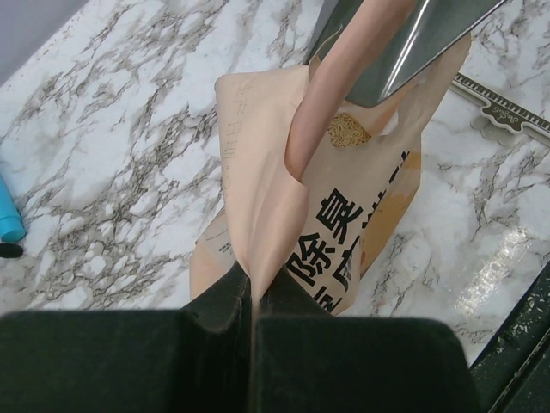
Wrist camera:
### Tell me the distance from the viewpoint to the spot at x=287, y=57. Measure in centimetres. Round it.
Close to 42 centimetres.

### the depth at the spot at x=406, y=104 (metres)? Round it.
It's 0.18 metres away.

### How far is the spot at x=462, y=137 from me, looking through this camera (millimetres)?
Its depth is about 352 millimetres.

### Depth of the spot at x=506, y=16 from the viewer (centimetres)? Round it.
38 centimetres.

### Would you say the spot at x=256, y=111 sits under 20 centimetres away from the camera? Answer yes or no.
yes

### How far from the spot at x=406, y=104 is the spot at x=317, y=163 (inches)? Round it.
Close to 3 inches.

